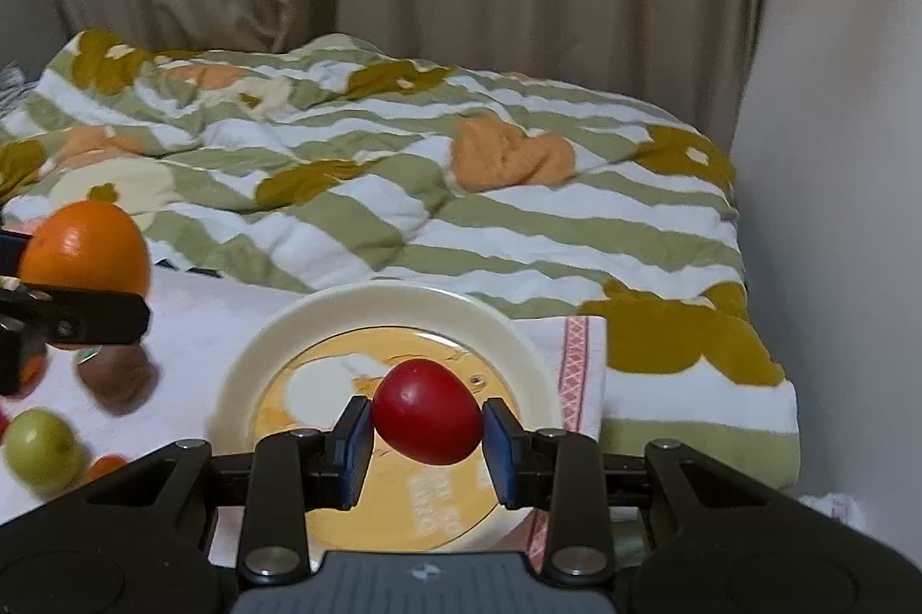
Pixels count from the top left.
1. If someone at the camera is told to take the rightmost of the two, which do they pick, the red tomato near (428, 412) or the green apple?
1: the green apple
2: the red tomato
2
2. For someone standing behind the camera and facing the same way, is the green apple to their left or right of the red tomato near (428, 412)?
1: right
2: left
2
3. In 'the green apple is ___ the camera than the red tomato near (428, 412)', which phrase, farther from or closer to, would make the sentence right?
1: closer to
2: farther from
2
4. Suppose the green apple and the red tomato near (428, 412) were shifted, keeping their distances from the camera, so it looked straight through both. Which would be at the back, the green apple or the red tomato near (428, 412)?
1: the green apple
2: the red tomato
1
